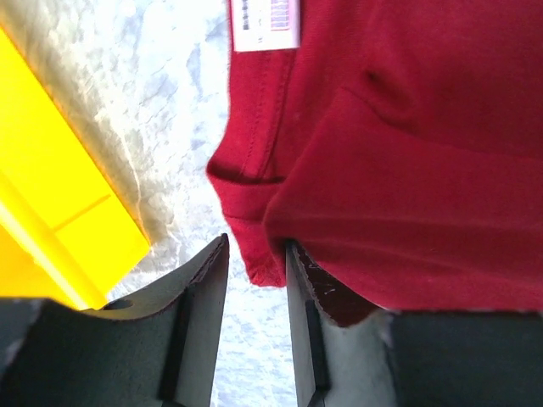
estimated 3D distance, the spot at pixel column 81, row 86 to the t-shirt at pixel column 407, row 170 (cm)	17.3
the t-shirt at pixel column 407, row 170 distance to camera (cm)	11.5
the spot at pixel column 75, row 141 depth (cm)	20.0
lens-to-spot at pixel column 161, row 205 distance (cm)	20.5
true distance the spot at pixel column 268, row 97 to the spot at pixel column 161, row 205 (cm)	11.1
camera proximity the spot at pixel column 198, row 22 vs the spot at pixel column 81, row 86	spot at pixel column 198, row 22
depth at the spot at pixel column 184, row 42 (cm)	13.8
